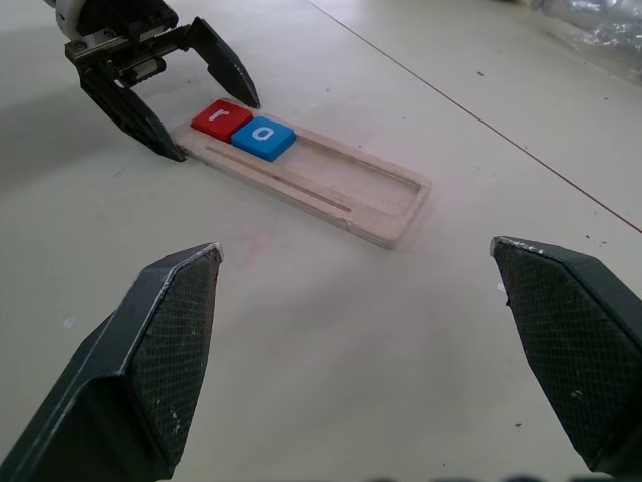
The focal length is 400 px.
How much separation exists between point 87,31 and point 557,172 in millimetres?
298

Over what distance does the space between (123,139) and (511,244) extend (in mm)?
249

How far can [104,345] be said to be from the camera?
6.0 cm

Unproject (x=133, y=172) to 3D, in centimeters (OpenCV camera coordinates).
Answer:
(-11.2, -4.1, 24.1)

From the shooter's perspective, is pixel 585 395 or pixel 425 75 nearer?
pixel 585 395

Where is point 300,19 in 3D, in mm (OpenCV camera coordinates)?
(-16, -214, 384)

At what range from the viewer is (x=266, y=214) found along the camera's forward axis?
0.726ft

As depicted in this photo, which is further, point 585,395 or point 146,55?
point 146,55

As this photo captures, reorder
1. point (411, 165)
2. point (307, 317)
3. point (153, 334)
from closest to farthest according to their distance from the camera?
1. point (153, 334)
2. point (307, 317)
3. point (411, 165)

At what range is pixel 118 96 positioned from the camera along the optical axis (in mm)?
233

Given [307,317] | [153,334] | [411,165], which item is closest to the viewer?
[153,334]

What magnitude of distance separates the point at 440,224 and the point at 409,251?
0.027m

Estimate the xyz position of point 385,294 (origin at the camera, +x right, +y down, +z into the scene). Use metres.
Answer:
(0.032, 0.026, 0.185)

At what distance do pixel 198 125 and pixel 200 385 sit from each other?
8.30 inches

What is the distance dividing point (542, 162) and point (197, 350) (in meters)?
0.247

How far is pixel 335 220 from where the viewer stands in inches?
8.54

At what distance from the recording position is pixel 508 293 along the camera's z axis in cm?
9.8

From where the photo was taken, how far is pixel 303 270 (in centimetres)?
19.6

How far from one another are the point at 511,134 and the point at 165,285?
0.267 metres

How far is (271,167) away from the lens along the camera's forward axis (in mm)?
239

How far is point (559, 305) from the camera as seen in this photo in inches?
2.92

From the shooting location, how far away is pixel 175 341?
0.234 ft

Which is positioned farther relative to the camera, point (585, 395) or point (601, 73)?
point (601, 73)
